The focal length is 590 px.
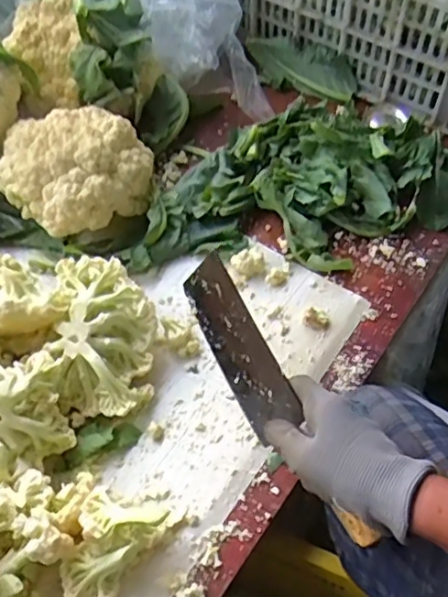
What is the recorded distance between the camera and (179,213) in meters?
0.678

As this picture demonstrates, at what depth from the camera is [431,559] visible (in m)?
0.436

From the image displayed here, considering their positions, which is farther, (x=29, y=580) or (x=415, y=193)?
(x=415, y=193)

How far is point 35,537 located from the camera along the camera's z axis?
0.464m

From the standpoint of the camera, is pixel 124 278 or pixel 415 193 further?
pixel 415 193

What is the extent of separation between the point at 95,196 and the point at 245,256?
17.5 centimetres

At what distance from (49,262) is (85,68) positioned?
0.233 meters

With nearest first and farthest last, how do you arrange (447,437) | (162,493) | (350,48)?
(447,437), (162,493), (350,48)

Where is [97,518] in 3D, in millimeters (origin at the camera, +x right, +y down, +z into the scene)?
(-103, 180, 492)

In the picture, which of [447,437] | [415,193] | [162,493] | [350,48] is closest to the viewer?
[447,437]

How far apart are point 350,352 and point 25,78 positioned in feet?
1.632

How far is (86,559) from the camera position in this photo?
49.2 cm

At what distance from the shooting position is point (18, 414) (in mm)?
527

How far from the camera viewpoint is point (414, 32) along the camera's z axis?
26.87 inches

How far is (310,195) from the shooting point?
2.236ft

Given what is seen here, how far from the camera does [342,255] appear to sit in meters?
0.690

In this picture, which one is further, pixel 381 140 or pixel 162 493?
pixel 381 140

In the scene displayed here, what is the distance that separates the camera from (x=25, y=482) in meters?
0.502

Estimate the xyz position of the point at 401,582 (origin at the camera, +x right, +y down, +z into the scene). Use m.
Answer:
(0.138, 0.219, 0.453)

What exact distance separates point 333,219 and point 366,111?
0.651 ft

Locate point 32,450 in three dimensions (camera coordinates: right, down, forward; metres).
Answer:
(-0.168, 0.134, 0.528)

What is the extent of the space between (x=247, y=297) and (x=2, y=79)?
37.1cm

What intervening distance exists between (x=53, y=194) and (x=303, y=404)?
351 mm
